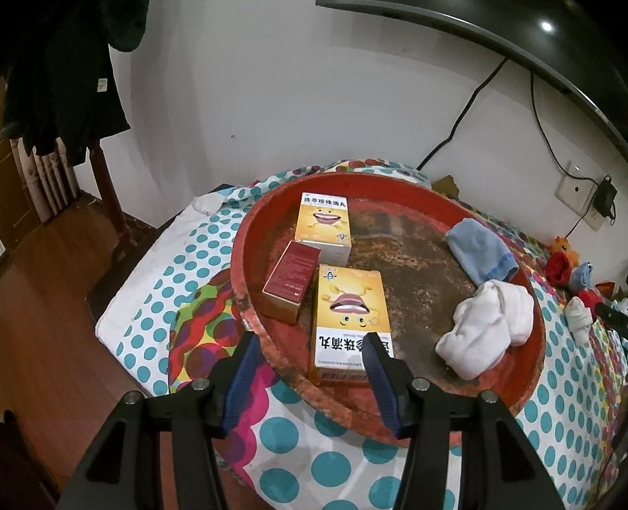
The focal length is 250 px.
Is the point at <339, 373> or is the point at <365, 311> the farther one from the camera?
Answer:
The point at <365, 311> is farther.
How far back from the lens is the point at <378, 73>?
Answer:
It's about 0.336 m away.
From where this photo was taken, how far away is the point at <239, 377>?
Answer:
0.078 m, roughly.
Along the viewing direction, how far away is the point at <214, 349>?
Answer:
I'd estimate 0.155 m.
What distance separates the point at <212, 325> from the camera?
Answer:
Close to 0.171 m.
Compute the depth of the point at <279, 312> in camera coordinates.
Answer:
Approximately 0.170 m.
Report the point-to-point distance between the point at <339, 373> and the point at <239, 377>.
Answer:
Just about 0.071 m.
